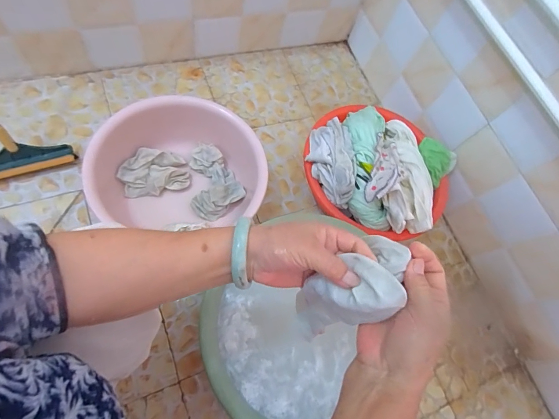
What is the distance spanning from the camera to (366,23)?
1.113 m

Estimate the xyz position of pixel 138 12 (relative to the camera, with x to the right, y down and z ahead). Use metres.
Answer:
(-0.369, -0.515, 0.842)

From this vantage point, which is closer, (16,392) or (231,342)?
(16,392)

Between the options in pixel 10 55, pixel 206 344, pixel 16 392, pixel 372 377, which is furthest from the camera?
pixel 10 55

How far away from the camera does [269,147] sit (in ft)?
3.227

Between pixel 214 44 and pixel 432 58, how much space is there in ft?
2.179

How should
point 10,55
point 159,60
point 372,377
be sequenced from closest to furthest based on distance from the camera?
point 372,377 → point 10,55 → point 159,60

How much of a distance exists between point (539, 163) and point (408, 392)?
673mm

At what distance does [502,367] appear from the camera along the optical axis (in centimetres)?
84.5

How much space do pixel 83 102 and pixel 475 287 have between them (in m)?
1.240

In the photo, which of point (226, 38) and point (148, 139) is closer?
point (148, 139)

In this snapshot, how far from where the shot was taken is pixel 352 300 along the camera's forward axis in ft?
0.992

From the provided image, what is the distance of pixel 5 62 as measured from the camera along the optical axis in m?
0.828

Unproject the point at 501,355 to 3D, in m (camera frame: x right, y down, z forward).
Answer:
(0.591, 0.391, 0.859)

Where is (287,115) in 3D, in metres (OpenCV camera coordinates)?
(0.026, -0.302, 1.037)

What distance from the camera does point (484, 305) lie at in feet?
3.003

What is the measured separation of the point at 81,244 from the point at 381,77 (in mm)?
1085

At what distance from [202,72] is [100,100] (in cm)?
31.4

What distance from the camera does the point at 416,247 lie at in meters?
0.323

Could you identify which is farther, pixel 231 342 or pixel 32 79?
pixel 32 79

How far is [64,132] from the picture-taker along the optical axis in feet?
2.829

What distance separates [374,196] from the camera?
2.399ft

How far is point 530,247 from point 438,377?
15.69 inches
